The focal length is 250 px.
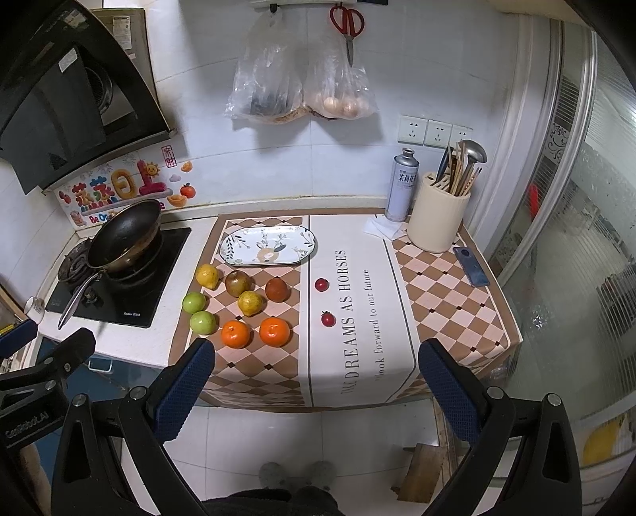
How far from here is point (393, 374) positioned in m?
0.473

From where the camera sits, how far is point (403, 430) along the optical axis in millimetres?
979

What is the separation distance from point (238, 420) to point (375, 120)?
1.388 meters

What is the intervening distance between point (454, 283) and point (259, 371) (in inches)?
21.30

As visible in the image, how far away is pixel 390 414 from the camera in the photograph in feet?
3.430

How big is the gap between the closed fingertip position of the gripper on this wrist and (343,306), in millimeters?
448

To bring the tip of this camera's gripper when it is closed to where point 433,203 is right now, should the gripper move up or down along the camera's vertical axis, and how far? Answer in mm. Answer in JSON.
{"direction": "up", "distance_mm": 212}

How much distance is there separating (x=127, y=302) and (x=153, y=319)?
0.444 ft

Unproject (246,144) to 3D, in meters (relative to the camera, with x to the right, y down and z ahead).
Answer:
(-0.209, -0.378, 0.649)

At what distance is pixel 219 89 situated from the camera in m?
0.502

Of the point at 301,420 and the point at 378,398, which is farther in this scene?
the point at 301,420

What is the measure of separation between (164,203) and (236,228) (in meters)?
0.332

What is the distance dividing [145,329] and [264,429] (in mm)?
814

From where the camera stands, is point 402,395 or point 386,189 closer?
point 402,395

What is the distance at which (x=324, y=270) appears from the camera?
2.119 ft

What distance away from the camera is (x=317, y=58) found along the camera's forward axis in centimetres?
41.5

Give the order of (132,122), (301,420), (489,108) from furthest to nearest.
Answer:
(301,420) > (489,108) > (132,122)

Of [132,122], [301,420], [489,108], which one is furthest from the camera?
[301,420]

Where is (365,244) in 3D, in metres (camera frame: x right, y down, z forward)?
(0.146, -0.073, 0.708)

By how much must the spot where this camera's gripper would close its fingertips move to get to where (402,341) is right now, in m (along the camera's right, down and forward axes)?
(0.190, 0.123, 0.373)

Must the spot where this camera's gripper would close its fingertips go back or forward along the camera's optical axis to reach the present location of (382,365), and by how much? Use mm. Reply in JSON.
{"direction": "forward", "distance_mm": 340}

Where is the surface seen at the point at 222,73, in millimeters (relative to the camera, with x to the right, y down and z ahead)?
(-253, -530, 466)

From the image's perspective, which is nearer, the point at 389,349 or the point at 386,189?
the point at 389,349

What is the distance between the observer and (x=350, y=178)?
0.756m

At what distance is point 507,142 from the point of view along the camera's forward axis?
19.76 inches

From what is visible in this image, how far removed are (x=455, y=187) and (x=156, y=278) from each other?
886 mm

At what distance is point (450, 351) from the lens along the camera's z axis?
0.474 metres
